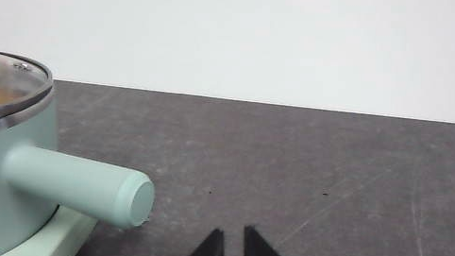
the pot handle near [114, 194] - width ... 28 millimeters
length (the pot handle near [114, 194]) ... 87 millimeters
distance camera to the pot handle near [114, 194] ... 217 millimeters
